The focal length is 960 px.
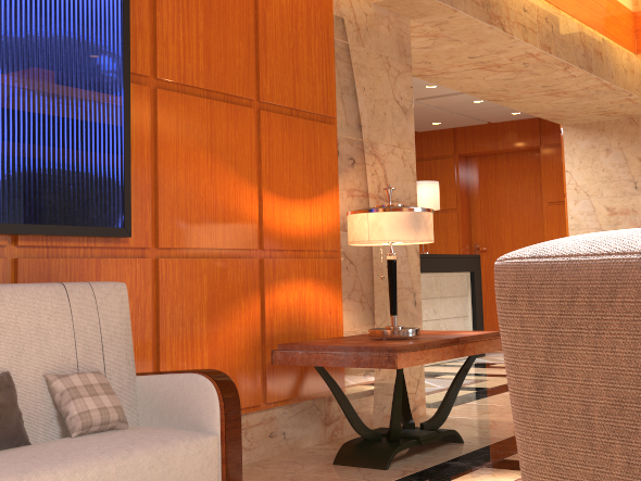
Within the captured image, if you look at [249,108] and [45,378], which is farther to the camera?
[249,108]

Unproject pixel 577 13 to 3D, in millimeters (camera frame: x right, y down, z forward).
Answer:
(2612, -2307, 9689)

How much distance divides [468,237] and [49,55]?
1098 centimetres

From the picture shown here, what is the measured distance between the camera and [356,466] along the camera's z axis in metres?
4.84

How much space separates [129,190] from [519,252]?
11.4 ft

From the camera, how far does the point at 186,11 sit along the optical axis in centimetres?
467

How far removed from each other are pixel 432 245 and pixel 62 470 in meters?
11.6

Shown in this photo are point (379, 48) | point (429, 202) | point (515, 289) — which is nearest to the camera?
point (515, 289)

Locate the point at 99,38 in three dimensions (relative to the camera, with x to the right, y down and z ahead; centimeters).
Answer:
(-96, -88, 412)

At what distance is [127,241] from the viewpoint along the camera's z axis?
4.29 meters

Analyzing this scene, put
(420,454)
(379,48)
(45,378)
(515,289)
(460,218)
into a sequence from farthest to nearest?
(460,218) > (379,48) > (420,454) > (45,378) > (515,289)

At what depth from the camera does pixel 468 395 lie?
755 cm

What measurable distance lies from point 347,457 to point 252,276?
1026mm

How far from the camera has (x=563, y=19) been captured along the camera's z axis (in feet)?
27.3

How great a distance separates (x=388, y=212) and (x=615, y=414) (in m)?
4.04

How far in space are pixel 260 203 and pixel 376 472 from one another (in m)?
1.50

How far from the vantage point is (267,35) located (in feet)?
17.2

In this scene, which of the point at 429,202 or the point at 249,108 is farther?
the point at 429,202

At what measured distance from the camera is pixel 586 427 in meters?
0.86

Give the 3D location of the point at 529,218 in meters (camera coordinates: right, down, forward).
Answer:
(3.00, -0.32, 13.91)

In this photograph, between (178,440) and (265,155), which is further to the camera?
(265,155)

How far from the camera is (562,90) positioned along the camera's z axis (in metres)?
9.62

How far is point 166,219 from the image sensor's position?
4.50 m
